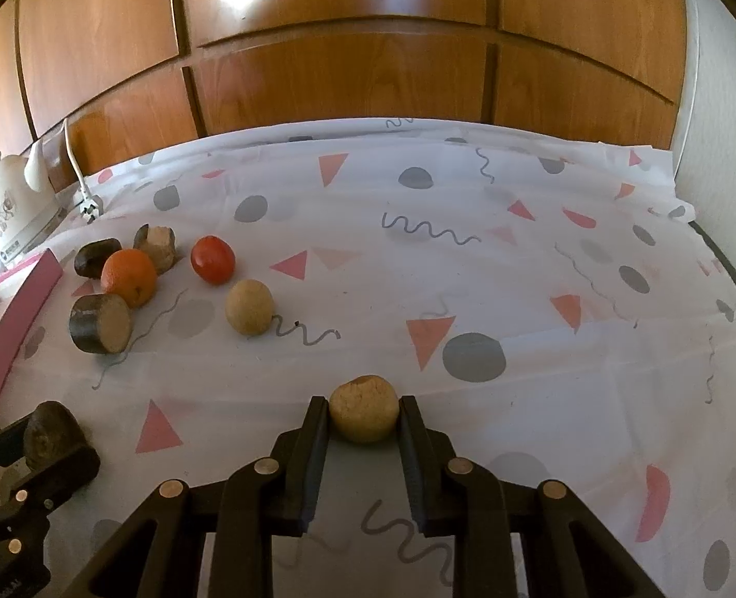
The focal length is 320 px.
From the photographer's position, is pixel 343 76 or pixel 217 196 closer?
pixel 217 196

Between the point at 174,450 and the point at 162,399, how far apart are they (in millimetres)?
29

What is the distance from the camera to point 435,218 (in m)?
0.22

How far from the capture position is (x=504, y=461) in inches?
4.00

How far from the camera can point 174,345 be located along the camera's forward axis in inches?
5.78

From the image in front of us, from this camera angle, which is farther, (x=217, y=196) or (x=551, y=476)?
(x=217, y=196)

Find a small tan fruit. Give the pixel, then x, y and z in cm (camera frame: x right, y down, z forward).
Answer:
(363, 409), at (-0.1, 3.8, 10.5)

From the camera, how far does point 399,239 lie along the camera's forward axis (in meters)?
0.20

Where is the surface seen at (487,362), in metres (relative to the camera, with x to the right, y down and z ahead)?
(0.054, 0.028, 0.135)

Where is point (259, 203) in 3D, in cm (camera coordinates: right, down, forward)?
(-8.9, -7.9, 24.3)

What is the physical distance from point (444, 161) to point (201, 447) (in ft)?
0.88

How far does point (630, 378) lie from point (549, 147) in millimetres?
338

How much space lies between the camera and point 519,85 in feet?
1.03

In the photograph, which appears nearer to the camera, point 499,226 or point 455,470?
point 455,470

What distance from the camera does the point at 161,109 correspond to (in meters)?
0.32

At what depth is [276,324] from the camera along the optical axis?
15.7 centimetres

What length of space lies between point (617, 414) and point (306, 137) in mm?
404

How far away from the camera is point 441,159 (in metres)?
0.25
